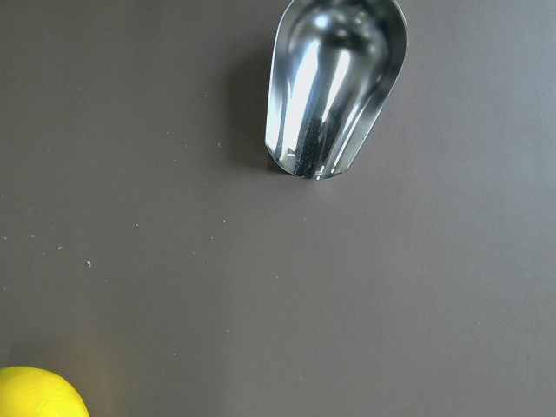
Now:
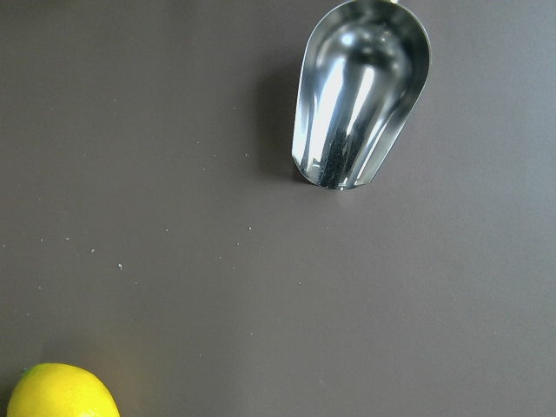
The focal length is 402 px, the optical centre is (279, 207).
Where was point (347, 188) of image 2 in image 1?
[323, 178]
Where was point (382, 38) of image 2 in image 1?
[358, 20]
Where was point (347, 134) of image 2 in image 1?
[323, 121]
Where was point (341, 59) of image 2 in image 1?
[315, 42]
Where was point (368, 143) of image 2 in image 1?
[345, 130]
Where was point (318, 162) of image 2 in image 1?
[293, 151]
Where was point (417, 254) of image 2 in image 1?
[397, 245]
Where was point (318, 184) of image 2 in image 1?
[294, 174]
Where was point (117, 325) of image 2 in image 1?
[87, 325]
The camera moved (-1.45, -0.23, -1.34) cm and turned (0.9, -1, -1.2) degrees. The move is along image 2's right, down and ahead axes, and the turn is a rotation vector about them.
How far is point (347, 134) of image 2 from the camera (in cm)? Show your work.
In image 1: (323, 121)
Lens distortion: small
Corrected for the turn = (323, 121) rotated by (-0.9, 1, 1.2) degrees = (332, 128)
Parallax in x = 332 − 347 = -15 px
Pixels from centre = 332 − 279 = 53 px
Depth = (focal length × move right − pixels from centre × move ahead) / parallax = (402 × (-1.45) − 53 × (-1.34)) / (-15) = (-582.9 − (-71.02)) / (-15) = -511.88 / (-15) = 34.1 cm
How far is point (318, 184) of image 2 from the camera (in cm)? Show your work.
In image 1: (294, 174)
Lens distortion: small
Corrected for the turn = (294, 174) rotated by (-0.9, 1, 1.2) degrees = (302, 181)
Parallax in x = 302 − 318 = -16 px
Pixels from centre = 302 − 279 = 23 px
Depth = (focal length × move right − pixels from centre × move ahead) / parallax = (402 × (-1.45) − 23 × (-1.34)) / (-16) = (-582.9 − (-30.82)) / (-16) = -552.08 / (-16) = 34.5 cm
